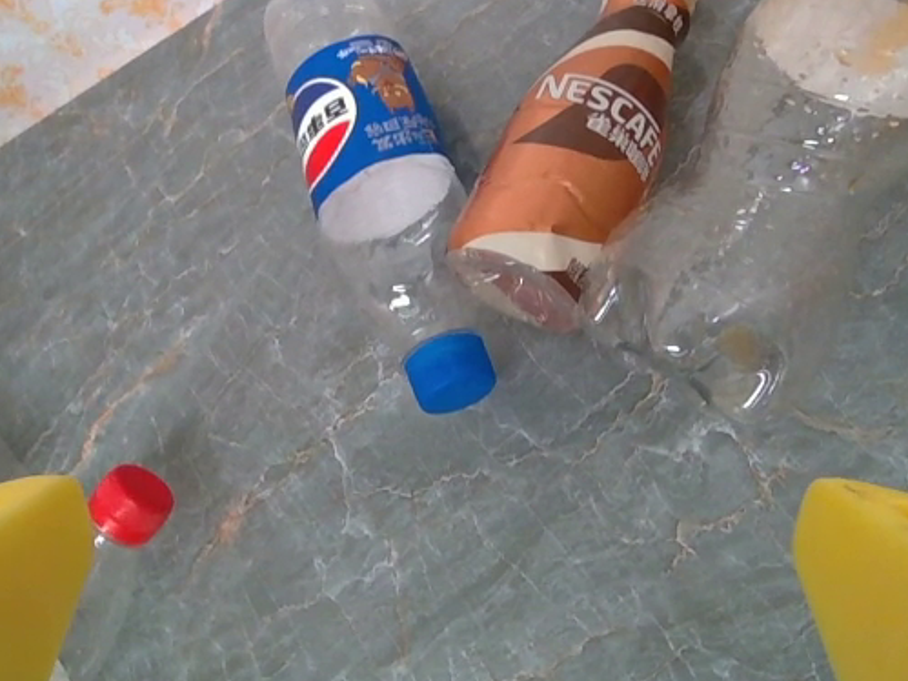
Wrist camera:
1. Could you estimate how far the blue-capped bottle at (386, 190) is from the camera? A rough figure will do.
Looks like 28 centimeters.
2. tool tip to the brown bottle at (572, 166), distance please
A rough figure will do.
Approximately 16 centimeters.
3. The blue-capped bottle at (386, 190), left of the hand or right of it?
I'm going with left.
